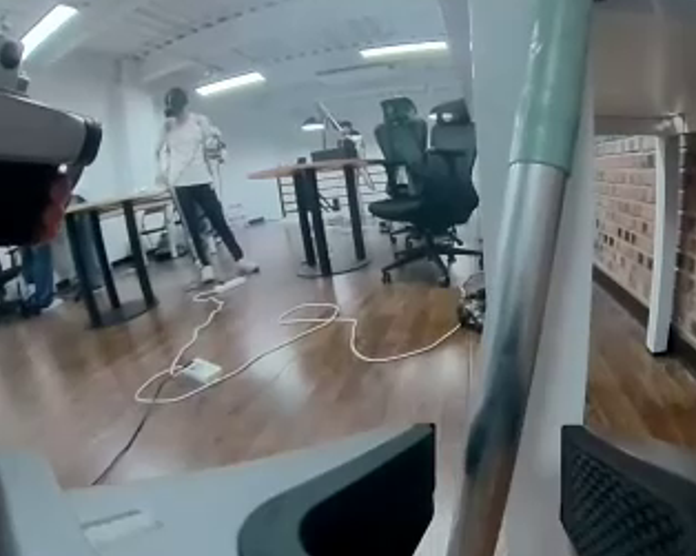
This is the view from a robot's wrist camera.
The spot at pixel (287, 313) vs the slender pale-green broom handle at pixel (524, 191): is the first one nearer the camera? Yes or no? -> no
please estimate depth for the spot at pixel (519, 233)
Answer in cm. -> It's 8.6 centimetres away.
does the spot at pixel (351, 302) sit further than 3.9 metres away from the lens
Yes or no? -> no
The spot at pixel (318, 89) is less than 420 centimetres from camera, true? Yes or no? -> no
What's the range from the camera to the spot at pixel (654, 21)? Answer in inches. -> Maybe 3.6 inches.
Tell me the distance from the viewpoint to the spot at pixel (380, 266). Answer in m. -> About 2.381 metres.
